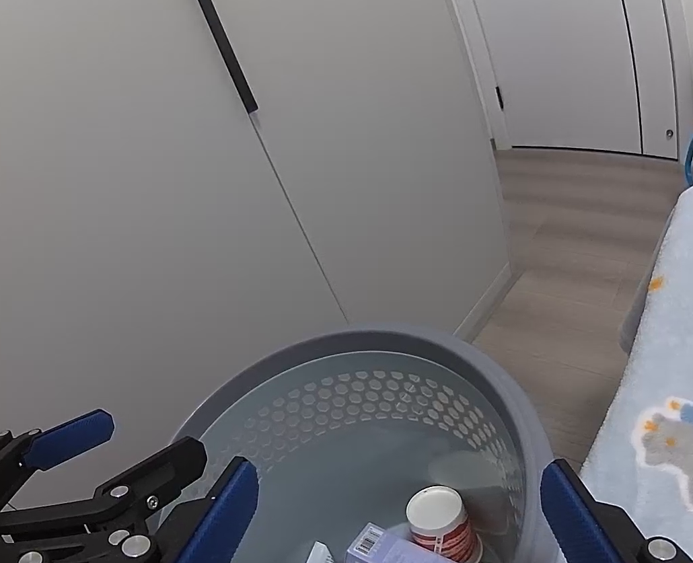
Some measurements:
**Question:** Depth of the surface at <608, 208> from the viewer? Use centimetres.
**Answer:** It's roughly 114.2 centimetres from the lens.

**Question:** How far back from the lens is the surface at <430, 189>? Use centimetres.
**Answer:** Close to 73.3 centimetres.

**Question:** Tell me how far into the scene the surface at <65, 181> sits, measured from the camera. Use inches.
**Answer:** Around 13.4 inches.

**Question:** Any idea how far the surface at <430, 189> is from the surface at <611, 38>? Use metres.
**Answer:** Best guess: 1.216 metres.

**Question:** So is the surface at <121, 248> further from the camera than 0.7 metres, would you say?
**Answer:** No.

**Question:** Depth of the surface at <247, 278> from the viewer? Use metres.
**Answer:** I'd estimate 0.508 metres.

